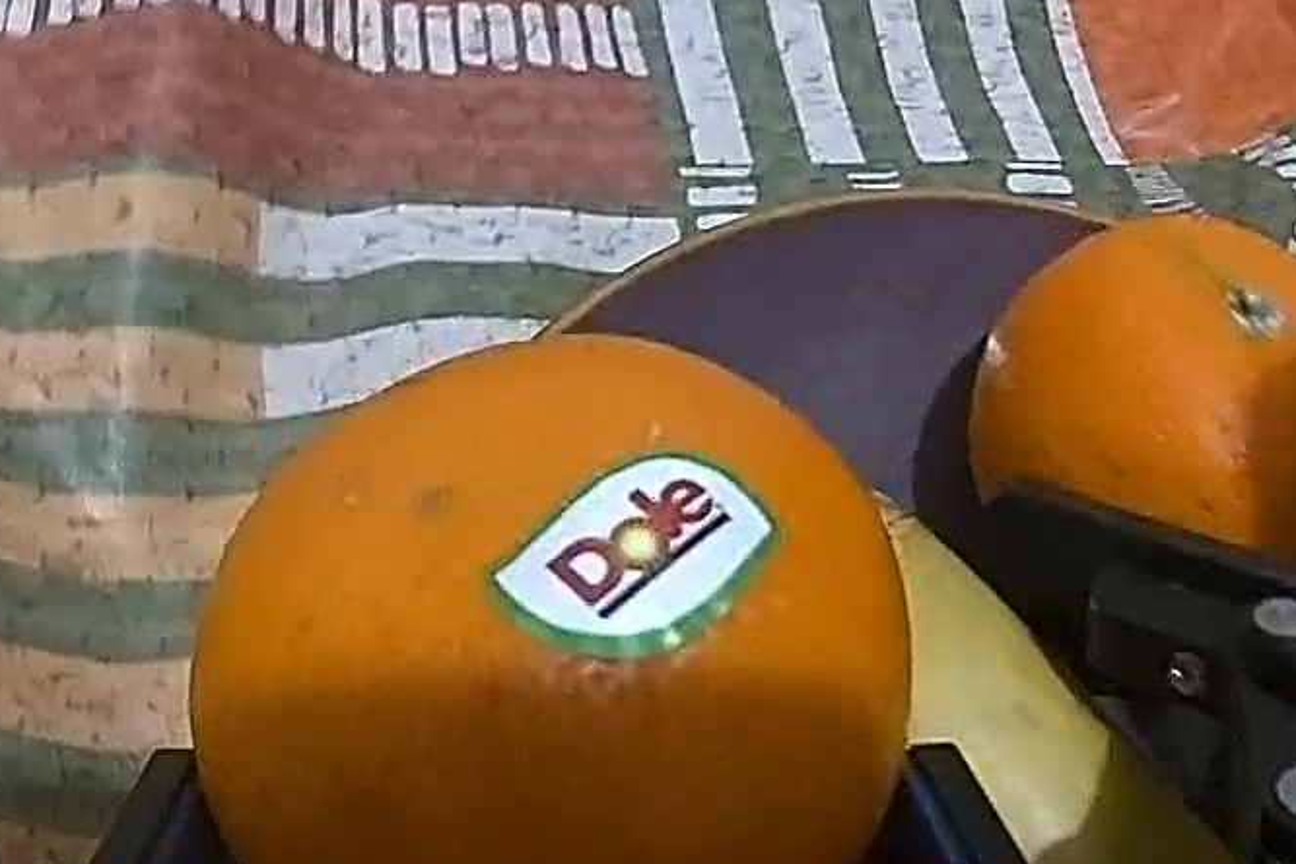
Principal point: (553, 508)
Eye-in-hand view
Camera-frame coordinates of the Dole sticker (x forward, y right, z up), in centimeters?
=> (9.0, 0.7, -0.7)
